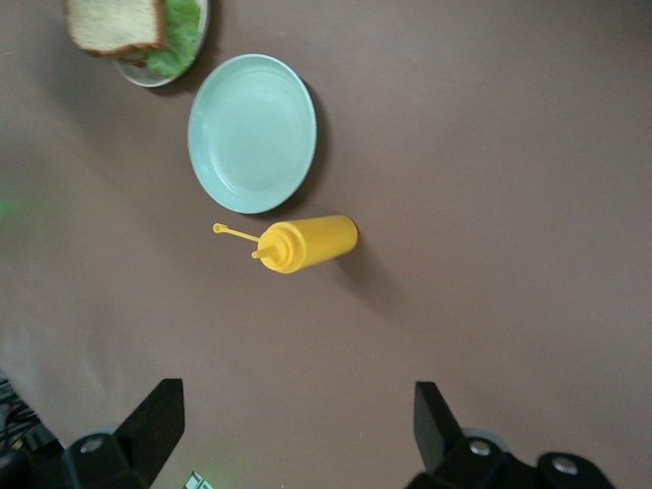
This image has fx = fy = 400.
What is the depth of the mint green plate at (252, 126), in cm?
49.6
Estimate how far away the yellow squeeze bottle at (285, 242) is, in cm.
36.8
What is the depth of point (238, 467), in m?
0.61
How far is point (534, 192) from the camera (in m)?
0.39
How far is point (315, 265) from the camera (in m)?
0.51
